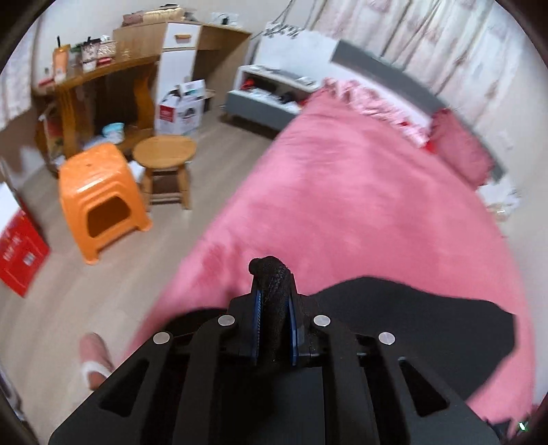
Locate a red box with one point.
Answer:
(21, 253)

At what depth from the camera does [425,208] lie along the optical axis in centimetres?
42.1

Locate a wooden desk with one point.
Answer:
(70,119)

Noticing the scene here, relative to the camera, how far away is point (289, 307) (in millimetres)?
87

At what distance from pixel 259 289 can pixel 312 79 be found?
1594mm

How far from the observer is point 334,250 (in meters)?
0.253

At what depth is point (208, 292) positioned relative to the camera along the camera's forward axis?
18.8 centimetres

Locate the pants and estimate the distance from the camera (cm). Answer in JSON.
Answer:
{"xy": [274, 291], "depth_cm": 10.1}

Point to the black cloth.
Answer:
(428, 325)

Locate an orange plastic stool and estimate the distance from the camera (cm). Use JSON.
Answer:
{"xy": [99, 199], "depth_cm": 45.4}

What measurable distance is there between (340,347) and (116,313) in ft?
2.256

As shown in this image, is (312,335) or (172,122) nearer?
(312,335)

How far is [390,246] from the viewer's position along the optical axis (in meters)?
0.285

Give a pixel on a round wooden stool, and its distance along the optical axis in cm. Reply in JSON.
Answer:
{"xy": [164, 161], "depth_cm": 62.8}

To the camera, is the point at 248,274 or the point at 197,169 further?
the point at 197,169

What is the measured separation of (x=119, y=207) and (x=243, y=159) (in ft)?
2.398

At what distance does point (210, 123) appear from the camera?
1.341 meters

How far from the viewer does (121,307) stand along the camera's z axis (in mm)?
487

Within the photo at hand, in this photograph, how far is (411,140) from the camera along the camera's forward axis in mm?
965

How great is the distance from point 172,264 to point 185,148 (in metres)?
0.427

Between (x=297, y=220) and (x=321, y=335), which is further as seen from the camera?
(x=297, y=220)

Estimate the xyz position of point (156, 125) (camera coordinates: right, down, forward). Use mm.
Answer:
(-648, -563, 920)

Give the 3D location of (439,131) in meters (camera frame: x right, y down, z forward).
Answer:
(1.213, -0.715, 1.064)
